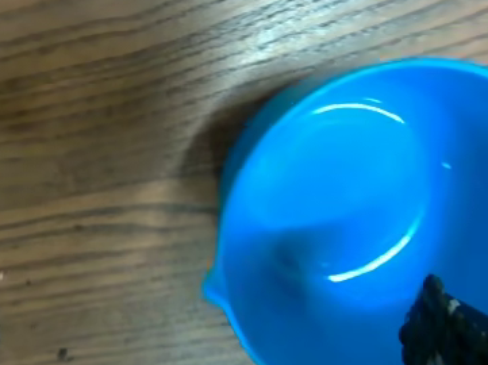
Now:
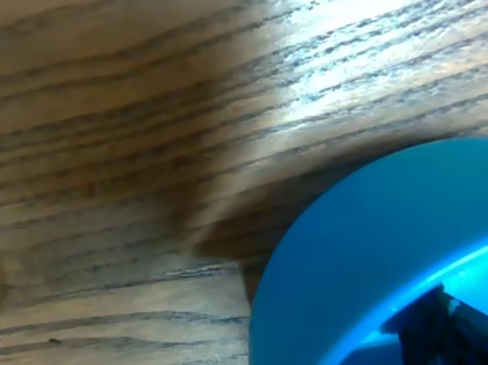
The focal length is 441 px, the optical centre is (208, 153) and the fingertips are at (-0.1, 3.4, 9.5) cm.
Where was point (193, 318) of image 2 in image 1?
[180, 208]
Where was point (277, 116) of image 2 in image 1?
[237, 60]
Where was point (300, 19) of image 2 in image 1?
out of view
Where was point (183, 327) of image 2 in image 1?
[172, 215]
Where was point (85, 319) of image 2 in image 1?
[102, 209]
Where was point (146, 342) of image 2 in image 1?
[146, 227]
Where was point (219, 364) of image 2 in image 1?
[198, 245]
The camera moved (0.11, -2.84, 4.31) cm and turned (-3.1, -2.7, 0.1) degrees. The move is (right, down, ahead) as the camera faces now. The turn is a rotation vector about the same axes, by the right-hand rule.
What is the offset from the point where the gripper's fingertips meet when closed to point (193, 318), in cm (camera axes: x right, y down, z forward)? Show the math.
Same point in image 1: (180, 208)
Lens distortion: small
With the camera's turn undone = (180, 208) rotated by (3.1, 2.7, -0.1) degrees = (201, 184)
Disparity in y = 184 − 318 = -134 px
Pixels from centre = 184 − 153 = 31 px
Depth = (focal length × move down − pixels from centre × move ahead) ÷ disparity = (441 × (-2.84) − 31 × 4.31) ÷ (-134) = (-1252.44 − 133.61) ÷ (-134) = -1386.05 ÷ (-134) = 10.3 cm
Right of the camera = (x − centre x) × depth ÷ focal length = (193 − 208) × 10.3 ÷ 441 = -0.4 cm
Down from the camera = (y − centre y) × depth ÷ focal length = (318 − 153) × 10.3 ÷ 441 = 3.9 cm
Offset = (right, down, depth) − fingertips = (-0.4, 3.9, 10.3) − (-0.1, 3.4, 9.5) = (-0.3, 0.5, 0.8) cm
Is that point where the fingertips would close? yes
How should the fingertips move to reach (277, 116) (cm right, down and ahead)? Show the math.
Same point in image 1: (237, 60)
Lens distortion: small
With the camera's turn undone = (237, 60) rotated by (3.1, 2.7, -0.1) degrees = (258, 34)
Disparity in y = 34 − 116 = -82 px
Pixels from centre = 34 − 153 = -119 px
Depth = (focal length × move down − pixels from centre × move ahead) ÷ disparity = (441 × (-2.84) − (-119) × 4.31) ÷ (-82) = (-1252.44 − (-512.89)) ÷ (-82) = -739.55 ÷ (-82) = 9.0 cm
Right of the camera = (x − centre x) × depth ÷ focal length = (277 − 208) × 9.0 ÷ 441 = 1.4 cm
Down from the camera = (y − centre y) × depth ÷ focal length = (116 − 153) × 9.0 ÷ 441 = -0.8 cm
Offset = (right, down, depth) − fingertips = (1.4, -0.8, 9.0) − (-0.1, 3.4, 9.5) = (1.5, -4.2, -0.5) cm
Is that point where the fingertips would close? no
